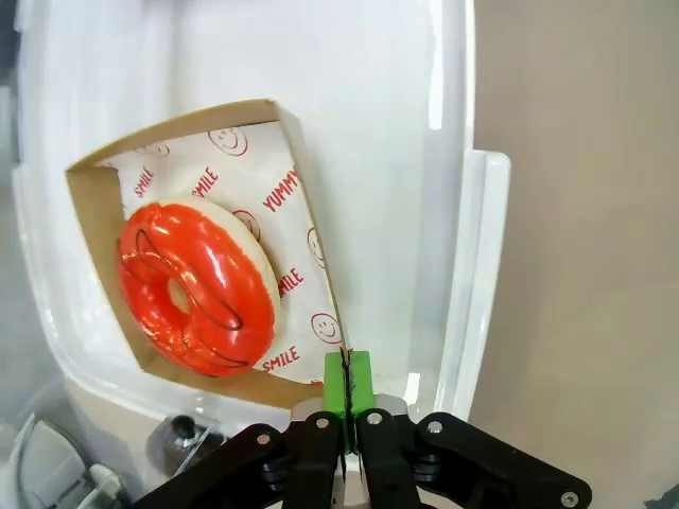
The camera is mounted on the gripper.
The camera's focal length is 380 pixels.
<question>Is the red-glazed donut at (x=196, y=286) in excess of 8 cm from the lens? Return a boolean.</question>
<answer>True</answer>
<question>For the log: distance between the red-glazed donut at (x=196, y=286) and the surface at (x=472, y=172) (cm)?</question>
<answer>Around 12.2 cm.</answer>
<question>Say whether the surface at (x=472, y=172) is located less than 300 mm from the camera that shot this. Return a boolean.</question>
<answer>True</answer>
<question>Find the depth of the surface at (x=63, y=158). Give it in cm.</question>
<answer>Around 20.8 cm.</answer>
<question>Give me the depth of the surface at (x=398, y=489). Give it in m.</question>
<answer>Around 0.073 m.</answer>
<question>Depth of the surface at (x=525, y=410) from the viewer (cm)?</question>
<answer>Around 20.1 cm.</answer>
